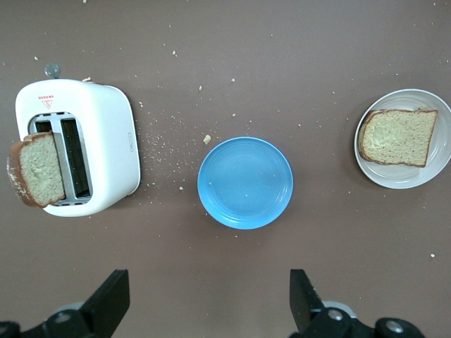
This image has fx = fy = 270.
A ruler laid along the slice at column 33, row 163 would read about 0.11 m.
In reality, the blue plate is 0.20 m wide.
